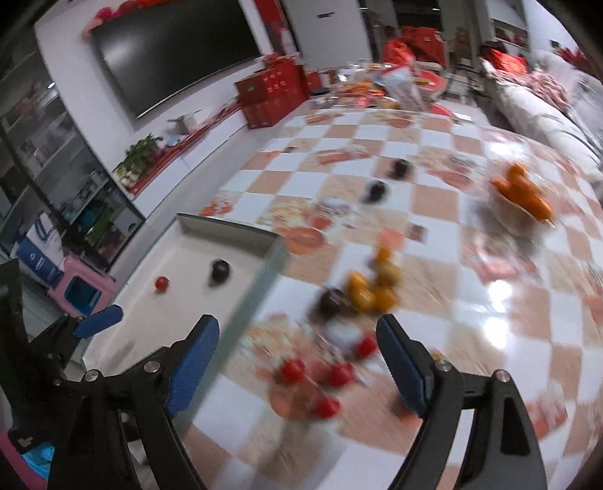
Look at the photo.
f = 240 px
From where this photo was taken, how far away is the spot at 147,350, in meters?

The camera is 0.222 m from the spot at 147,350.

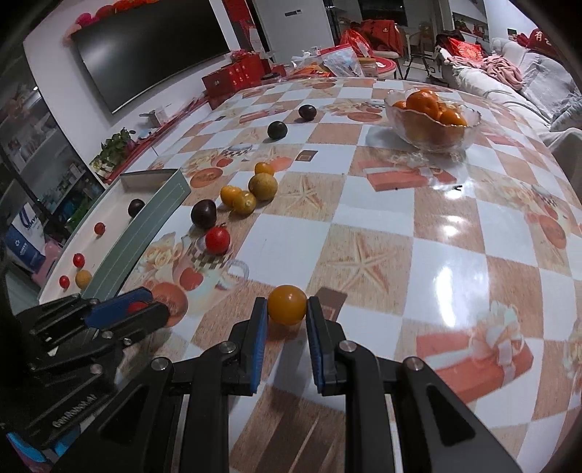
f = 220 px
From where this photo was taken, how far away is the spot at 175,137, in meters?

The camera is 1.733 m from the spot at 175,137.

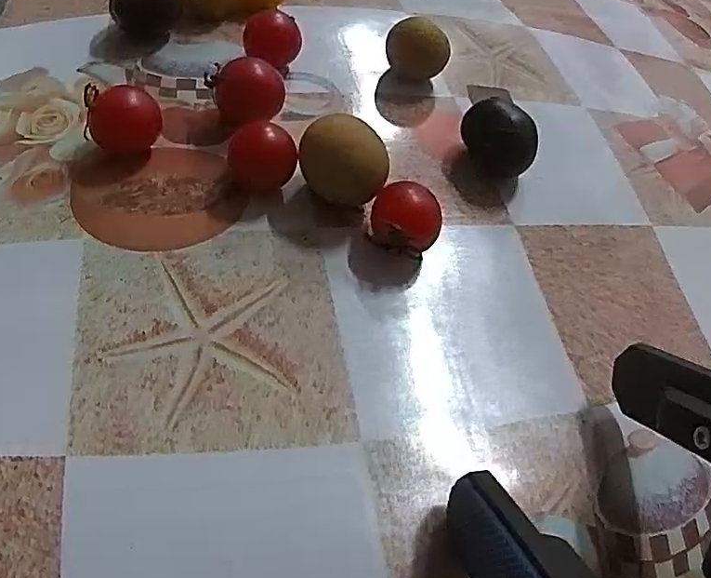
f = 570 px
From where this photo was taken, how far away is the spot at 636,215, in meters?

The camera is 0.200 m from the spot at 636,215.

